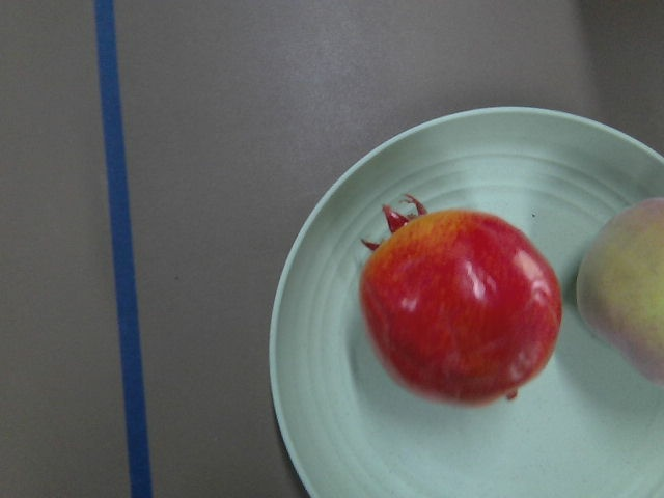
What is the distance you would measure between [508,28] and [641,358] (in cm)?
17.8

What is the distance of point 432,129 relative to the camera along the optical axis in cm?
21.9

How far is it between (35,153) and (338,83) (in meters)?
0.158

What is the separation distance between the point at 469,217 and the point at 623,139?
8.3 cm

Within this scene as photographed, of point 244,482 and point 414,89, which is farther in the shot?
point 414,89

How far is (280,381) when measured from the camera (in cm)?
21.1

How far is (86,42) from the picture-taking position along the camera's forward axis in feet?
0.816

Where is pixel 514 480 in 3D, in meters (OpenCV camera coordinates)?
(0.086, 0.111, 0.226)

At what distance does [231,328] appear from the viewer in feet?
0.777

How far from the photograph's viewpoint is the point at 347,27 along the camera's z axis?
10.06 inches

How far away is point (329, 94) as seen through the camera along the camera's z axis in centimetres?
25.2

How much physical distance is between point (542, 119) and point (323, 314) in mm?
136

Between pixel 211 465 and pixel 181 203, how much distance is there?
129 mm

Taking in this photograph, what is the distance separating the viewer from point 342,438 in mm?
221

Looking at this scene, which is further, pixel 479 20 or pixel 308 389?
pixel 479 20

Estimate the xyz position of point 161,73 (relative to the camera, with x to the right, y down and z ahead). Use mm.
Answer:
(-89, -91, 249)

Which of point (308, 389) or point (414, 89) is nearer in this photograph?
point (308, 389)

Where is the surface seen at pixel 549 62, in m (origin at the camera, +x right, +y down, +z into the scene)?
(0.116, -0.099, 0.256)

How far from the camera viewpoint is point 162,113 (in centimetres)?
24.6

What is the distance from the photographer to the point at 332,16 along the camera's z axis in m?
0.256
